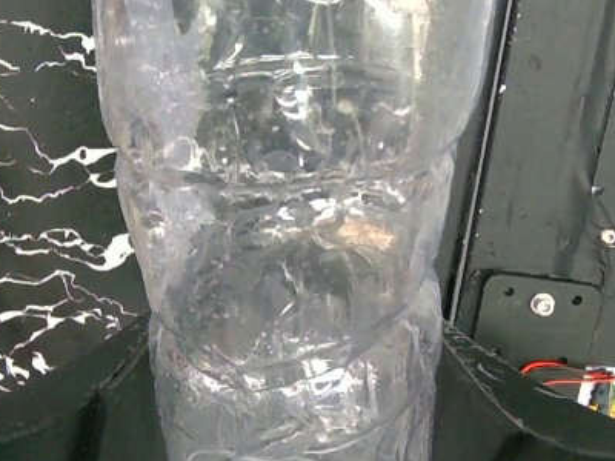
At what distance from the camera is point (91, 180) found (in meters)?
0.374

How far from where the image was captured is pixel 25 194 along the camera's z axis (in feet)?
1.248

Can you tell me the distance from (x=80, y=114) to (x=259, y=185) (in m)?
0.304

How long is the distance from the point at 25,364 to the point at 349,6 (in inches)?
15.75

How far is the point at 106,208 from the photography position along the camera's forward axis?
0.377 meters

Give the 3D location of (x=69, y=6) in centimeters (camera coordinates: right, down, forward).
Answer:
(-13.9, -13.0, 34.9)

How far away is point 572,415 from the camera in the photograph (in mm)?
75

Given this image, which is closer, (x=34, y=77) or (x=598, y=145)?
(x=598, y=145)

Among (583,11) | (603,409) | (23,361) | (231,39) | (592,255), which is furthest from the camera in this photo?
(23,361)

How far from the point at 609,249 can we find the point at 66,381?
13.25 inches

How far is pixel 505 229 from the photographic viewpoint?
1.161ft

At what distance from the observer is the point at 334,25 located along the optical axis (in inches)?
3.50

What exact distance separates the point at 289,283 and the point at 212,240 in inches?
0.57

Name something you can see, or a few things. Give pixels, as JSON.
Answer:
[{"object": "clear ribbed bottle", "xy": [294, 171]}]

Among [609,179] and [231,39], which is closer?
[231,39]

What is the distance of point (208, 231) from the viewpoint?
99 mm

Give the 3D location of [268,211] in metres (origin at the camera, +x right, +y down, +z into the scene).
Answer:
(-0.006, -0.003, 0.097)

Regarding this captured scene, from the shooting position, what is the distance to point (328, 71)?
0.299 ft
